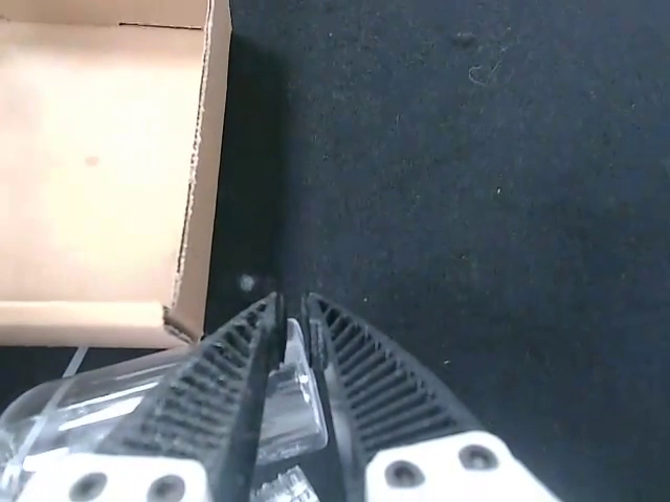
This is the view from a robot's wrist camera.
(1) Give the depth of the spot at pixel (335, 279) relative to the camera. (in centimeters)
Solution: ~19.0 cm.
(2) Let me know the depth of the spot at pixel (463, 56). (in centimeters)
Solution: ~23.0 cm.
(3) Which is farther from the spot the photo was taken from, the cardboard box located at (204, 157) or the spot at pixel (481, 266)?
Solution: The spot at pixel (481, 266).
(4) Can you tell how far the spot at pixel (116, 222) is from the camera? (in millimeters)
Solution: ~192 mm.
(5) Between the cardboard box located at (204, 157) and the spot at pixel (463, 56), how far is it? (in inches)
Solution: ~5.5 in.
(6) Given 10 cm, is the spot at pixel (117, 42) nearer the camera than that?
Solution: No.
